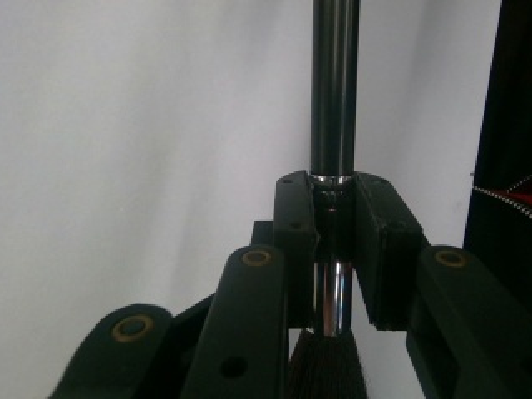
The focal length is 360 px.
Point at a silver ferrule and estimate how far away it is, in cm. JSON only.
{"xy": [331, 273], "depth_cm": 9.3}
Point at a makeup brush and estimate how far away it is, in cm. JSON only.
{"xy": [325, 361], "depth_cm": 9.0}
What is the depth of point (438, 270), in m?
0.071
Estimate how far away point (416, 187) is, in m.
0.199
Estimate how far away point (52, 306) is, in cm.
16.2
